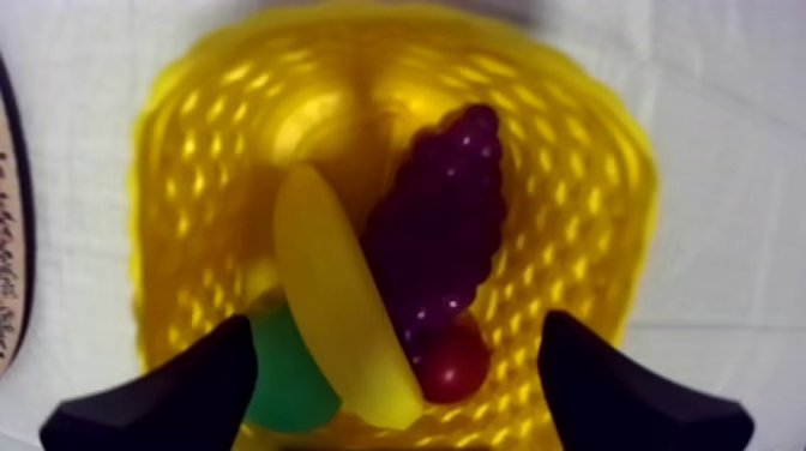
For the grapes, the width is 55 millimetres.
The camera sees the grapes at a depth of 205 millimetres.
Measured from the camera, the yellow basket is 153 millimetres away.
